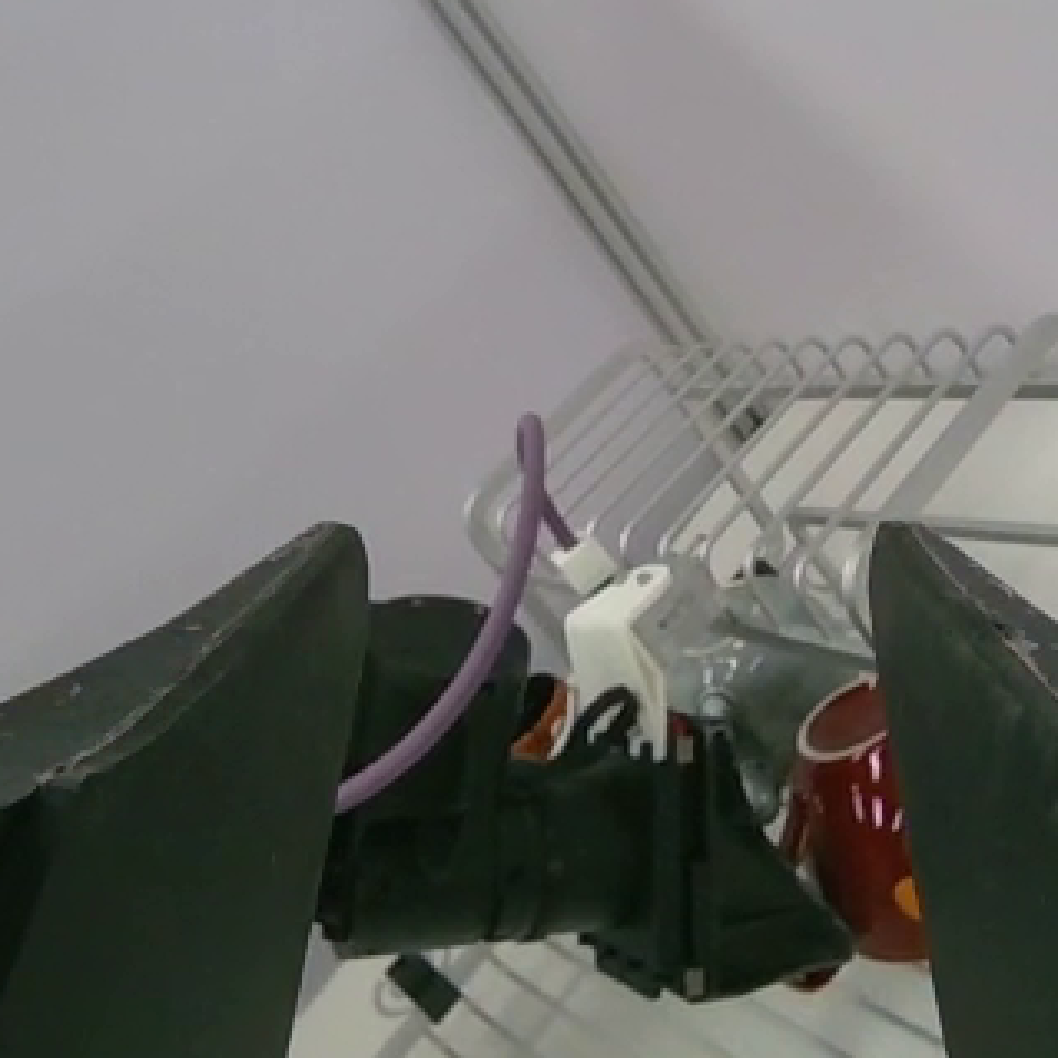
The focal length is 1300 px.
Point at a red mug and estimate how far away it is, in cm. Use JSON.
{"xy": [840, 834], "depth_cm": 51.8}
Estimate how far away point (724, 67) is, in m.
0.91
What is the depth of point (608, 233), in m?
1.08
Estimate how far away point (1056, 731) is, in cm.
8.8
